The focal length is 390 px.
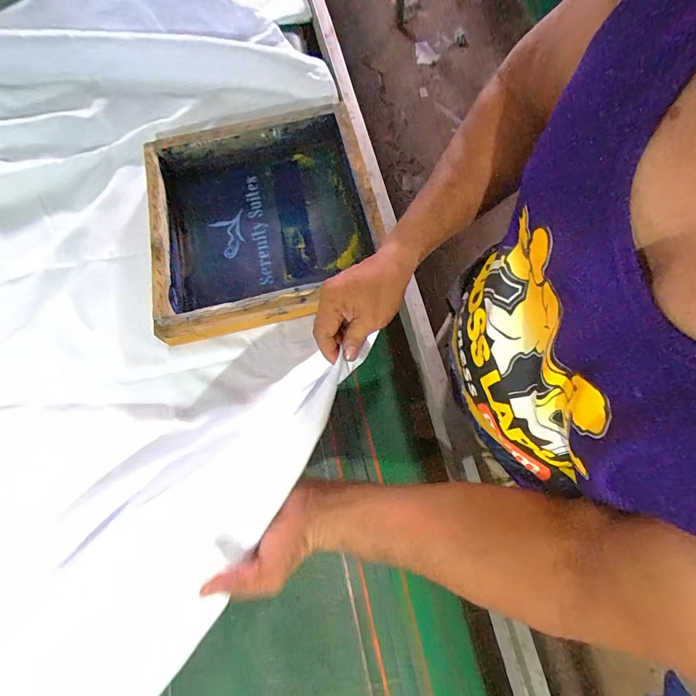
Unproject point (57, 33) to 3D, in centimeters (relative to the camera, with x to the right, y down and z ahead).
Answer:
(-50.0, -54.1, 66.6)

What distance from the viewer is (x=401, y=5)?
207.4cm

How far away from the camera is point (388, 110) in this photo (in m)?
1.852

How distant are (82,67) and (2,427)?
63.0cm

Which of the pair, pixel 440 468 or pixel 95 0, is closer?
pixel 440 468

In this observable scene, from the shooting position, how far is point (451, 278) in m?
0.713

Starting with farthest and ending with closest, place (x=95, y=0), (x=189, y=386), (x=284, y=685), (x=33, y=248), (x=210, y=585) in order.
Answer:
(x=95, y=0) > (x=33, y=248) > (x=189, y=386) > (x=284, y=685) > (x=210, y=585)

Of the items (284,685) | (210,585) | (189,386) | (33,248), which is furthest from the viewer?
(33,248)

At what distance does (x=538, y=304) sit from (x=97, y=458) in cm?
53.2

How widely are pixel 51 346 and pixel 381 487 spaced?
0.505 m

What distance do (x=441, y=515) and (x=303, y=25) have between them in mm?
894

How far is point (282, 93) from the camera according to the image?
669 millimetres

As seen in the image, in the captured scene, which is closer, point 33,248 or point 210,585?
point 210,585

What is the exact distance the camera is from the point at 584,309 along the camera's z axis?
0.229m

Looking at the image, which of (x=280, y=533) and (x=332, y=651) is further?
(x=332, y=651)

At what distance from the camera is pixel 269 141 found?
24.43 inches

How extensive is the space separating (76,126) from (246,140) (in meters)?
0.325

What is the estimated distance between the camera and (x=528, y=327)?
0.303 m

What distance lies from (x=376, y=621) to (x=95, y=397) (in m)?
0.457

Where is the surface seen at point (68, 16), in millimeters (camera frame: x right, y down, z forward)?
(-478, -567, 662)

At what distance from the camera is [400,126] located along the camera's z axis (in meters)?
1.902

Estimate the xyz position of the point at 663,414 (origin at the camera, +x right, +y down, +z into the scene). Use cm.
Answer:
(14.6, 3.1, 17.9)

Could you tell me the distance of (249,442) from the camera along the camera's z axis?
43.0 cm
